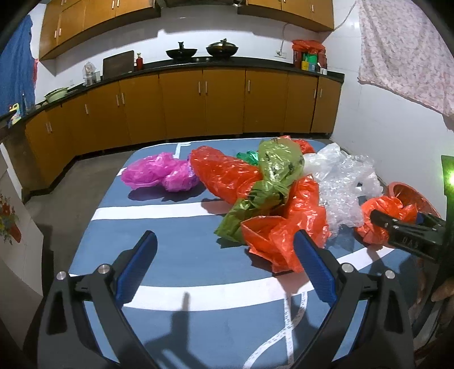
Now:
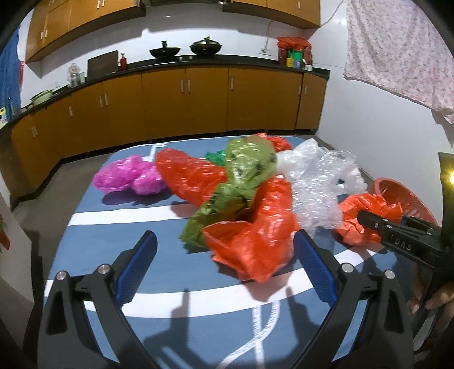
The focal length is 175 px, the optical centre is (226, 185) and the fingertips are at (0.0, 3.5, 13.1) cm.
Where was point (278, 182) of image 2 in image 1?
[308, 182]
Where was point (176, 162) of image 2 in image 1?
[212, 160]
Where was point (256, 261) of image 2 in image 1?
[293, 252]
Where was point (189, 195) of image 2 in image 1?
[224, 192]
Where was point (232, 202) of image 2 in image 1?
[271, 198]
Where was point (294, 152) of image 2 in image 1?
[318, 155]
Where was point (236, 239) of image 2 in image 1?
[274, 233]
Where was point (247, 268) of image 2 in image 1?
[286, 258]
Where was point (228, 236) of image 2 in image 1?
[264, 230]
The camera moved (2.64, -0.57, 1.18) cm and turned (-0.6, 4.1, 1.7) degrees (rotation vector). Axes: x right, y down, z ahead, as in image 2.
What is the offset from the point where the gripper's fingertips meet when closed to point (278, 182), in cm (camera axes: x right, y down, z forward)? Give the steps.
In image 1: (308, 182)
Lens distortion: too large to triangulate
Estimated depth ≈ 19.8 cm
Right of the camera ≈ 6.1 cm
Down from the camera ≈ -0.4 cm
Offset = (right, down, depth) - fingertips = (6.1, -0.4, 19.8) - (0.0, 3.5, 13.1) = (6.1, -3.9, 6.7) cm
Between the fingers? no
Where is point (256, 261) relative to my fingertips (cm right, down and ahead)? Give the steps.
In image 1: (293, 252)
Lens distortion: too large to triangulate
Estimated depth ≈ 12.9 cm
Right of the camera ≈ 2.4 cm
Down from the camera ≈ 6.1 cm
Offset = (right, down, depth) - fingertips = (2.4, 6.1, 12.9) - (0.0, 3.5, 13.1) = (2.4, 2.6, -0.2) cm
Between the fingers? no
